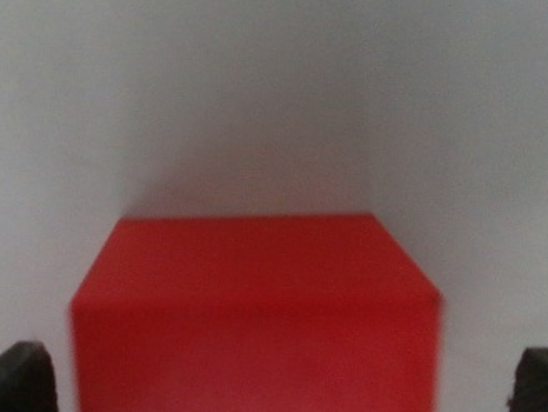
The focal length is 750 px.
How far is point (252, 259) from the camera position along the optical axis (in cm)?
13.1

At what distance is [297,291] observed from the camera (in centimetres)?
11.5

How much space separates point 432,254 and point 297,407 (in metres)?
0.066

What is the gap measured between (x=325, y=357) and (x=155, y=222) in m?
0.060

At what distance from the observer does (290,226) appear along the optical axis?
15.4 centimetres

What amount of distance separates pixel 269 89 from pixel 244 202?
2.5cm

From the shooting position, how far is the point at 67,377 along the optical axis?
6.62 inches

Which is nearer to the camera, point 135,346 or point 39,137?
point 135,346

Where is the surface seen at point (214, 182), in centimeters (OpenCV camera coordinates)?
(-1.3, -0.5, 15.9)

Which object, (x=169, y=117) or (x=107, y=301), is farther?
(x=169, y=117)

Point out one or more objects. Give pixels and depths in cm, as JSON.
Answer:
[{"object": "cube", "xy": [280, 372], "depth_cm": 11.2}]

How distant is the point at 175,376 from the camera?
0.366 ft

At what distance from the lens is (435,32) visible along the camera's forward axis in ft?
0.512

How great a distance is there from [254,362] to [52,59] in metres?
0.078

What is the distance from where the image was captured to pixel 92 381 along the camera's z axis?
111 millimetres

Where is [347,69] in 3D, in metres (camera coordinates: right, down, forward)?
(0.015, -0.028, 0.156)

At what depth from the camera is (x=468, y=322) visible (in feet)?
0.564
